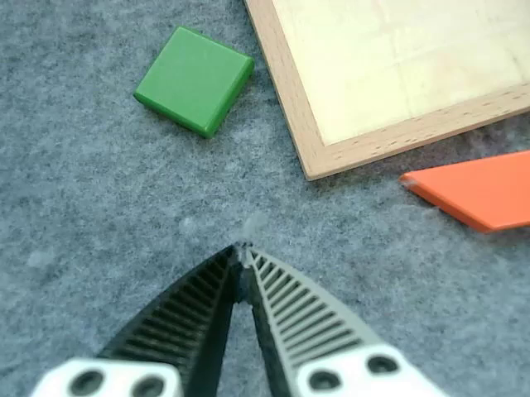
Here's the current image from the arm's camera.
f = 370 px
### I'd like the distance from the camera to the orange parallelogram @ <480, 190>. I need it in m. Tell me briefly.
Along the camera's viewing axis, the orange parallelogram @ <480, 190> is 0.128 metres out.

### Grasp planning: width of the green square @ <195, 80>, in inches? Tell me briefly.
The green square @ <195, 80> is roughly 1.4 inches across.

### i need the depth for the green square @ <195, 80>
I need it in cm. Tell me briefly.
In this image, the depth of the green square @ <195, 80> is roughly 14.4 centimetres.

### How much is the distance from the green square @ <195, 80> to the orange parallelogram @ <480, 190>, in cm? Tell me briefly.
The green square @ <195, 80> and the orange parallelogram @ <480, 190> are 11.0 centimetres apart.

